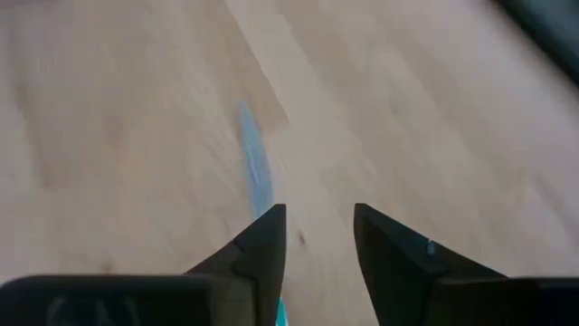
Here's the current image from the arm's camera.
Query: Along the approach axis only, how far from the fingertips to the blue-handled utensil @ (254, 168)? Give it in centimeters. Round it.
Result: 12 centimeters
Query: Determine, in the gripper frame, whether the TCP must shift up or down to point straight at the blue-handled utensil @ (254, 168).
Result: down
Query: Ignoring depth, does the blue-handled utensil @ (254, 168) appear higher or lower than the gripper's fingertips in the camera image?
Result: higher
